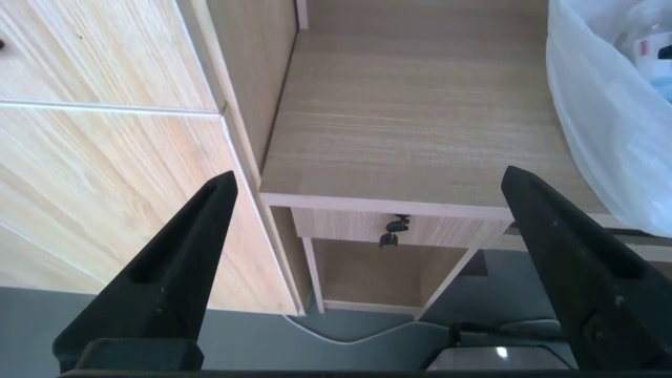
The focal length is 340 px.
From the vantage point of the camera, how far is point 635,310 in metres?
0.074

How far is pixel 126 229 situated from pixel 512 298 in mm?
1036

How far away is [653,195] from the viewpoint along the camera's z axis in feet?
1.093

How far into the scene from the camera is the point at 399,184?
41.6 cm

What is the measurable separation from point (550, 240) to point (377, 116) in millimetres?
394

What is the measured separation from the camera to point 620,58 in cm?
36.0

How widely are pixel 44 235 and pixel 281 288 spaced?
1.439ft

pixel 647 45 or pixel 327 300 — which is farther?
pixel 327 300

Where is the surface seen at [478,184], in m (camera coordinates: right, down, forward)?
(0.168, -0.013, 0.417)

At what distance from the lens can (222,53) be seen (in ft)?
0.955

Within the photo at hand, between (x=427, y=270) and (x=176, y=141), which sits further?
(x=427, y=270)

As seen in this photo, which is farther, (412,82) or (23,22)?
(412,82)

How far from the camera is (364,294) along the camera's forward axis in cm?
94.5

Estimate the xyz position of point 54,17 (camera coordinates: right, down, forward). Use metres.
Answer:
(-0.205, -0.130, 0.255)

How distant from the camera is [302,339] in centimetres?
100.7

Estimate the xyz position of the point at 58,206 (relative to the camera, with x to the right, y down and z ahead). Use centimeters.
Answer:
(-40.2, 1.6, 50.8)

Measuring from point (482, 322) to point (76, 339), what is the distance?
44.49 inches

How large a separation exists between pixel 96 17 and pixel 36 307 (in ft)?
3.986

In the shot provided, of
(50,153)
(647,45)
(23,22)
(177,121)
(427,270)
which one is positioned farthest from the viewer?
(427,270)

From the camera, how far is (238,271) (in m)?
0.689

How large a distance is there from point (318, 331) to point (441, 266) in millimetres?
452

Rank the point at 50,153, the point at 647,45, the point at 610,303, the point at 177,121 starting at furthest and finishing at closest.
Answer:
the point at 647,45 > the point at 50,153 > the point at 177,121 > the point at 610,303

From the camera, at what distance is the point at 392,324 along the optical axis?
40.41 inches
